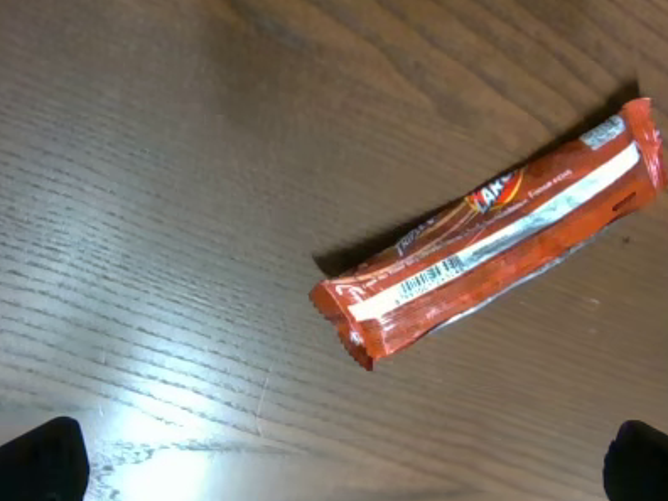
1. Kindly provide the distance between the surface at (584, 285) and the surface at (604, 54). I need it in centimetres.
11.5cm.
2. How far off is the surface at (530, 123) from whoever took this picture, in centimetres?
25.2cm.
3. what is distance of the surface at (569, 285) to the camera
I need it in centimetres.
28.4cm.
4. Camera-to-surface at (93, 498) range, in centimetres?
26.7cm.
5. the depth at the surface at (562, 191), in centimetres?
24.5cm.
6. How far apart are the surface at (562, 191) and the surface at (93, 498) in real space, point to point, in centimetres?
26.7cm.
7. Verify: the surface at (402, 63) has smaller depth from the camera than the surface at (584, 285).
Yes.
